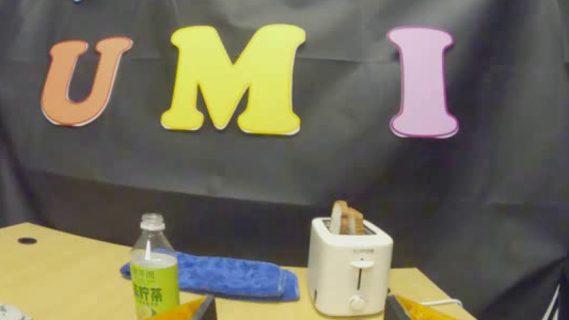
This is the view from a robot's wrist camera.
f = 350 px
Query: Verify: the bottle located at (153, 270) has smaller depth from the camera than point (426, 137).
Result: Yep.
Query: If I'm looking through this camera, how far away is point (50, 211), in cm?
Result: Roughly 91.3 cm.
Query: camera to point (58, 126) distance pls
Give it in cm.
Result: Roughly 93.3 cm.
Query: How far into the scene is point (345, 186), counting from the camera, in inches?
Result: Roughly 30.0 in.
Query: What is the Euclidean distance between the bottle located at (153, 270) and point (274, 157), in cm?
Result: Roughly 46.6 cm.
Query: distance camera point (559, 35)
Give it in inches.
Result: Roughly 23.1 in.
